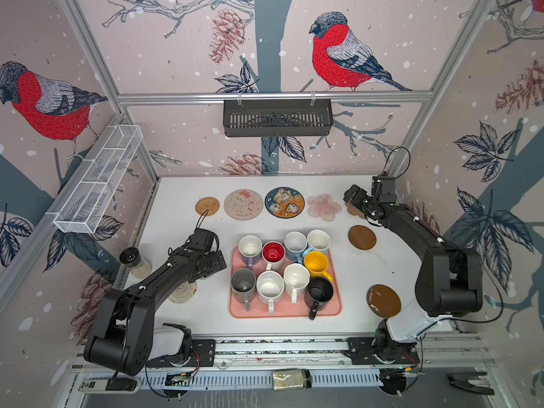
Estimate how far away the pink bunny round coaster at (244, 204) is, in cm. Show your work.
Real span: about 17.7 cm
Opposite edges: (224, 204), (263, 204)
Span in the image = 263 - 224 = 39 px
Focal length: about 250 px
Distance from the camera = focal length * real span / span in the image = 250 * 17.7 / 39 = 113.5 cm
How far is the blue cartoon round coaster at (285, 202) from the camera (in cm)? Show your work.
Real span: about 18.2 cm
Opposite edges: (265, 202), (305, 202)
Span in the image = 305 - 265 = 40 px
Distance from the camera = focal length * real span / span in the image = 250 * 18.2 / 40 = 113.8 cm
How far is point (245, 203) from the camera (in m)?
1.120
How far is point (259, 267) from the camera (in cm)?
92.4
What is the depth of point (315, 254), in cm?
85.5
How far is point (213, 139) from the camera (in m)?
1.122
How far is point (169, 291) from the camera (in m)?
0.527
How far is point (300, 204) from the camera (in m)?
1.119
